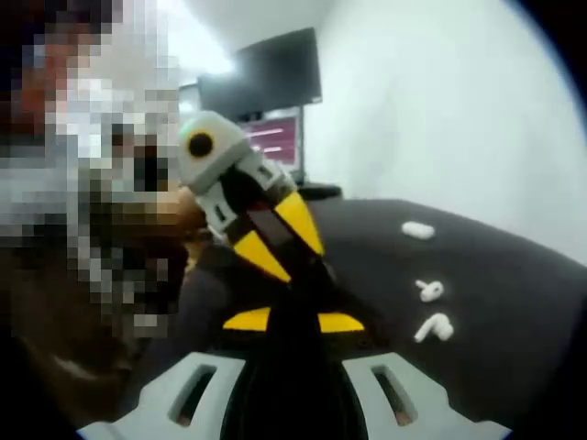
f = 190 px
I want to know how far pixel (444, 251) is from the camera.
About 22.5 cm.

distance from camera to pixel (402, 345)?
About 9.4 cm.

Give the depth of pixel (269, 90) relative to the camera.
About 67.3 cm.

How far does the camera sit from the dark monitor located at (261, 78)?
About 66.2 cm.

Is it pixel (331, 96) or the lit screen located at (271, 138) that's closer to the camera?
The lit screen located at (271, 138).

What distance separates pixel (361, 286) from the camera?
About 17.2 cm.

